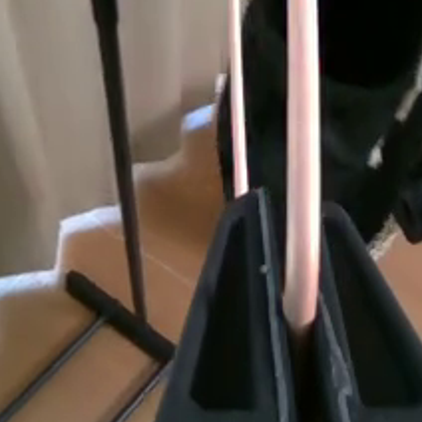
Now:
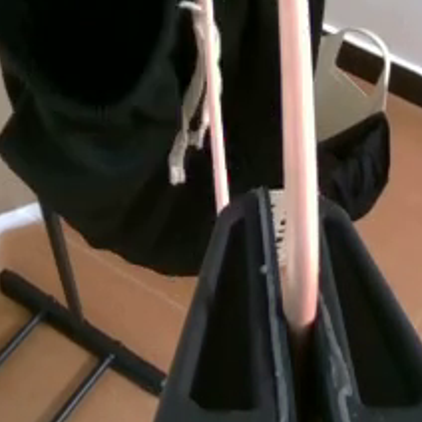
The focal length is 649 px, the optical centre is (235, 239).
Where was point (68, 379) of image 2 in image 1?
[129, 381]
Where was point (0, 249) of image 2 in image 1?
[68, 251]
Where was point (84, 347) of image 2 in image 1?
[145, 351]
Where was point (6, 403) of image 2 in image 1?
[68, 400]
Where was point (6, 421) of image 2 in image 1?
[68, 418]
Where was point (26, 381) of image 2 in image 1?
[88, 380]
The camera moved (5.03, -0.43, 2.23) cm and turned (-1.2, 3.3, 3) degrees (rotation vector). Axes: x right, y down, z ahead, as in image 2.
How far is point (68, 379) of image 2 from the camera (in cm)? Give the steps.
In image 1: (129, 381)
Lens distortion: small
Corrected for the turn = (129, 381) rotated by (1.2, -3.3, -3) degrees = (98, 375)
Disparity in x = 98 - 68 = 30 px
Pixels from centre = 98 - 235 = -137 px
Depth = (focal length · move right - pixels from centre · move ahead) / disparity = (649 · 5.03 - (-137) · 2.23) / 30 = (3264.47 - (-305.51)) / 30 = 3569.98 / 30 = 119.0 cm
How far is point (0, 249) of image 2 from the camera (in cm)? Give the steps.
In image 1: (68, 251)
Lens distortion: small
Corrected for the turn = (68, 251) rotated by (1.2, -3.3, -3) degrees = (28, 247)
Disparity in x = 28 - 0 = 28 px
Pixels from centre = 28 - 235 = -207 px
Depth = (focal length · move right - pixels from centre · move ahead) / disparity = (649 · 5.03 - (-207) · 2.23) / 28 = (3264.47 - (-461.61)) / 28 = 3726.08 / 28 = 133.1 cm
